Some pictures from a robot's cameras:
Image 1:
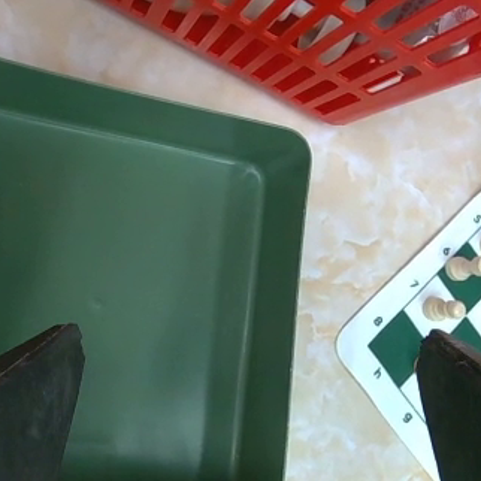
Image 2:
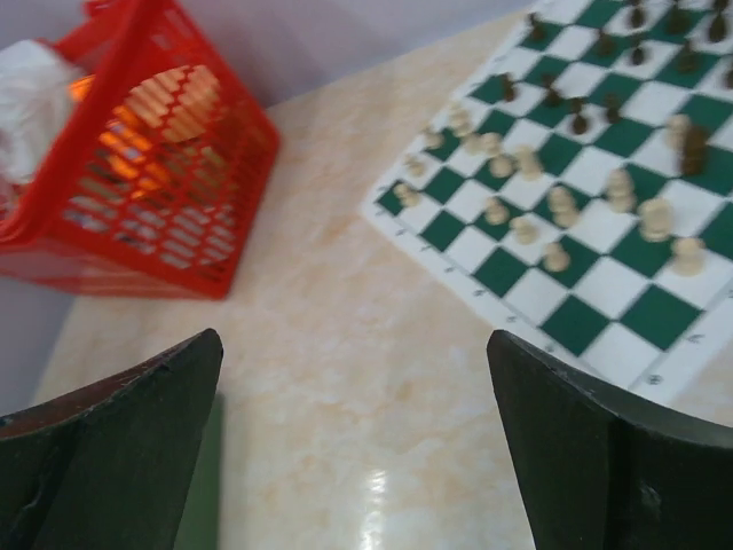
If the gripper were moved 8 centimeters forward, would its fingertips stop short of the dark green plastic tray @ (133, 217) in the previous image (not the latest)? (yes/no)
yes
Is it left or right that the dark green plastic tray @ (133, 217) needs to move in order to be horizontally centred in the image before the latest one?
right
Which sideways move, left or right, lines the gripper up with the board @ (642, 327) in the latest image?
right
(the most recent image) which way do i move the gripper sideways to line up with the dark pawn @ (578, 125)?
right
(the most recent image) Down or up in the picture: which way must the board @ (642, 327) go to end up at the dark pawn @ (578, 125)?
up
